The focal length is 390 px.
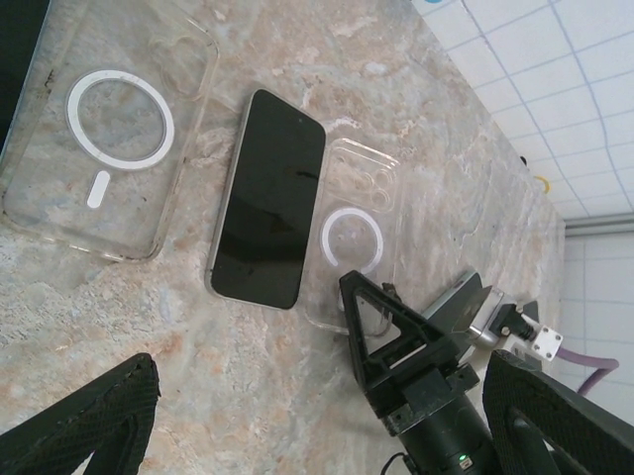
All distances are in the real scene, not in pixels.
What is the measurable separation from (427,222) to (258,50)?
24.4 centimetres

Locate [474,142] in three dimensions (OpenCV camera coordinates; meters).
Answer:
(0.211, -0.130, 0.517)

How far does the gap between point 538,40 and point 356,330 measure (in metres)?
0.434

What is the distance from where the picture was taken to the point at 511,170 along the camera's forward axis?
60.0 cm

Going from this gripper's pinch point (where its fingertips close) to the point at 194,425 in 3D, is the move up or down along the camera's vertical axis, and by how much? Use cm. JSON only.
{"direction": "down", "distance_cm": 7.6}

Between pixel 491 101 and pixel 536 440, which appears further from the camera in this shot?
pixel 491 101

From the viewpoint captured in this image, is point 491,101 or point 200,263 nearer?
point 200,263

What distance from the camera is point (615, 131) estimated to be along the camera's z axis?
562 millimetres

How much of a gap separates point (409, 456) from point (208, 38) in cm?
30.9

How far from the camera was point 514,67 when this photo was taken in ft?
1.654

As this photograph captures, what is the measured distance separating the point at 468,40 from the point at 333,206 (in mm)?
329

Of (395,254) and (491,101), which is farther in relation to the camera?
(491,101)

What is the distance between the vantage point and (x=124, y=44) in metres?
0.217

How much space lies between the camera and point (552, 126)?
0.583m

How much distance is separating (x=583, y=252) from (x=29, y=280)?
0.921 metres

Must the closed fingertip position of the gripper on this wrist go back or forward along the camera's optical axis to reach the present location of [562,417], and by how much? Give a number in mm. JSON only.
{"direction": "back", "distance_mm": 30}

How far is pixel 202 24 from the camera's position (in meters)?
0.253

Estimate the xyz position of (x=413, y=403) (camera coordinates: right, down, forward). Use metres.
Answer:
(0.059, 0.099, 0.233)

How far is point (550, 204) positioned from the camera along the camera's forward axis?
717mm

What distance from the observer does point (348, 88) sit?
348 mm

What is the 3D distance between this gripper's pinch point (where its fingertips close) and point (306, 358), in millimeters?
201

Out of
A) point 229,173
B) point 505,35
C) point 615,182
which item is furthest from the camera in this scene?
point 615,182

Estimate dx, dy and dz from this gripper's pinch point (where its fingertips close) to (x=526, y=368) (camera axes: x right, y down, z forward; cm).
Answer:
(4.2, -0.6, -1.6)

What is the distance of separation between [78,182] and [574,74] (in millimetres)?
571

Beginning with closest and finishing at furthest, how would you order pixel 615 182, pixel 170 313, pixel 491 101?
pixel 170 313 → pixel 491 101 → pixel 615 182

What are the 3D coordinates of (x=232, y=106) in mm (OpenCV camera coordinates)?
(-57, -90, 263)

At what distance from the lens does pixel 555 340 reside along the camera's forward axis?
261 mm
